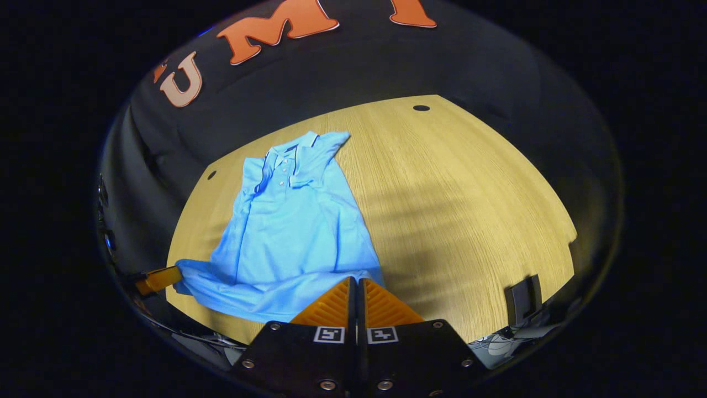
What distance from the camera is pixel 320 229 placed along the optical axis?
0.262m

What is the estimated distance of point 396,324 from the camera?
0.242 ft

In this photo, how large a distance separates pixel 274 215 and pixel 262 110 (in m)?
0.482

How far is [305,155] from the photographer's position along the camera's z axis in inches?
15.49

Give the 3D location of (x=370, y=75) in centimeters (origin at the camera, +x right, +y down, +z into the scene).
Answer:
(5.1, -47.7, 43.5)

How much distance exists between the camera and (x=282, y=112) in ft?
1.718

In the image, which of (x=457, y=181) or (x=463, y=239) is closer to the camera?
(x=463, y=239)

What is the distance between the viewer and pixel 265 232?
0.930 ft

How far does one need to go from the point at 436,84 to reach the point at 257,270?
2.624ft

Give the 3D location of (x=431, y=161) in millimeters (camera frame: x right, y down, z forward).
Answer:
(143, -90, 301)

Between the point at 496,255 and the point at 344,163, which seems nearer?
the point at 496,255

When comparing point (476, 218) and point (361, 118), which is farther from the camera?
point (361, 118)

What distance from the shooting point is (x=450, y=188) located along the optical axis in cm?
25.5

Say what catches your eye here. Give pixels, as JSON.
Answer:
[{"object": "small dark bracket", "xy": [522, 298]}]

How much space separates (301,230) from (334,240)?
6.4 cm

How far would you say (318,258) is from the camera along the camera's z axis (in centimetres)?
23.2

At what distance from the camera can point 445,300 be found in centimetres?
16.2

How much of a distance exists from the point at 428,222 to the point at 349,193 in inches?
5.39
